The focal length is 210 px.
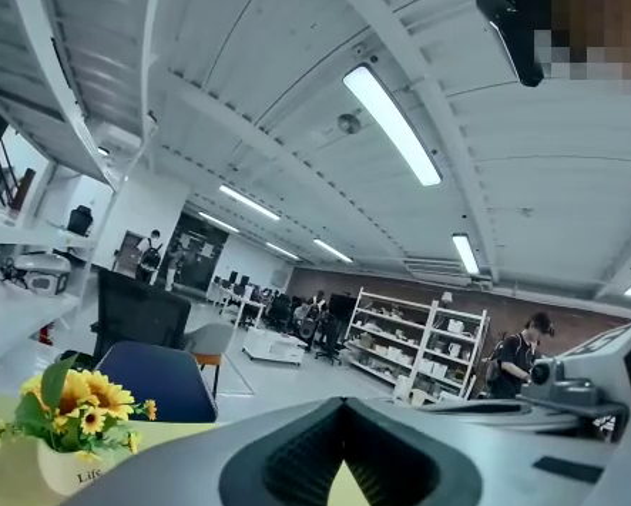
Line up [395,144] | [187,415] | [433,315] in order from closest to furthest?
[187,415] → [395,144] → [433,315]

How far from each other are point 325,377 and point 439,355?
2.250 m

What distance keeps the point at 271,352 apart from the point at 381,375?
94.13 inches

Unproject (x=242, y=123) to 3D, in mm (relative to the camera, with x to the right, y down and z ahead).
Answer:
(-891, -1598, 2487)

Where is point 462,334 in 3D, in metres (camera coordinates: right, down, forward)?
(2.753, 1.449, 3.300)

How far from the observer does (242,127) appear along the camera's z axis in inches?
98.74

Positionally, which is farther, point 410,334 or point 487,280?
point 410,334

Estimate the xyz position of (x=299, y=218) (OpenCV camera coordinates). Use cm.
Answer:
(-35.3, -77.2, 490.6)

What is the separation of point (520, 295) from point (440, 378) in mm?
2240

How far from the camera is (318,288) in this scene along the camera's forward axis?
4990mm

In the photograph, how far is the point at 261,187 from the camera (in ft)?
13.489

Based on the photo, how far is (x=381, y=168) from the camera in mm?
2572

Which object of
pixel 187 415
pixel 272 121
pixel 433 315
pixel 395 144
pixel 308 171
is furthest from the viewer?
pixel 433 315

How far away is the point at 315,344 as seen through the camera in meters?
4.572

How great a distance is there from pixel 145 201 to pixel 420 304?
6469 mm

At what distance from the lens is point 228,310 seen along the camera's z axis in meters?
4.850

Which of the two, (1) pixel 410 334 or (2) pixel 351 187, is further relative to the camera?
(1) pixel 410 334

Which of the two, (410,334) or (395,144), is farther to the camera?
(410,334)

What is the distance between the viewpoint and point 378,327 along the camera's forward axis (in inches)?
174.96

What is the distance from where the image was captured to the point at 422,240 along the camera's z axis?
375.7 cm

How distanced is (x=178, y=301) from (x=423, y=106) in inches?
87.98

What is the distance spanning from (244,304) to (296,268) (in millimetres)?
1533

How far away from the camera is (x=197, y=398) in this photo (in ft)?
1.943
